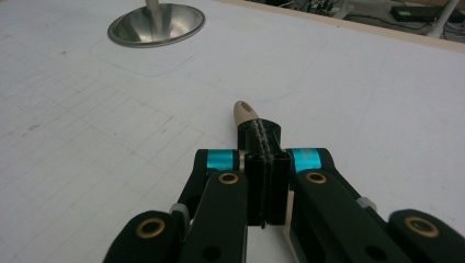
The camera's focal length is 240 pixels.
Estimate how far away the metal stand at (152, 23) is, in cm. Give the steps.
Actual size: about 14.3 cm
Edge pixels: (112, 23), (203, 23)
Size in the image = 203 - 112 = 91 px
Distance = focal length * actual size / size in the image = 240 * 14.3 / 91 = 37.7 cm
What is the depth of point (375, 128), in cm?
20.5
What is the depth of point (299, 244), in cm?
7.0
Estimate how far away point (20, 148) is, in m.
0.21
